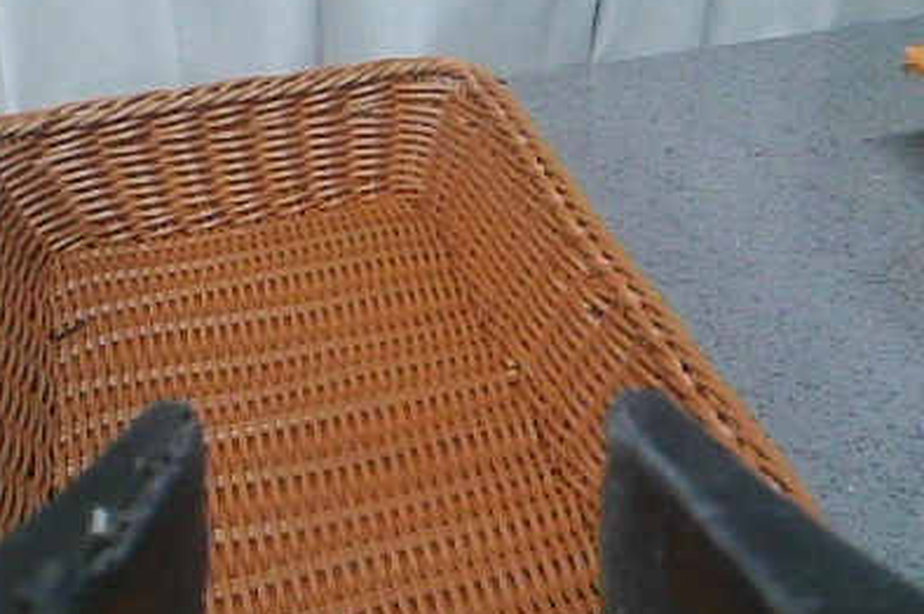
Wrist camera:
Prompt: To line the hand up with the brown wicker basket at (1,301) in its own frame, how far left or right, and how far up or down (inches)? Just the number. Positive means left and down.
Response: +5.7, +4.5

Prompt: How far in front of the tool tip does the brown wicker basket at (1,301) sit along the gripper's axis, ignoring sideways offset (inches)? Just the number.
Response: 11.8

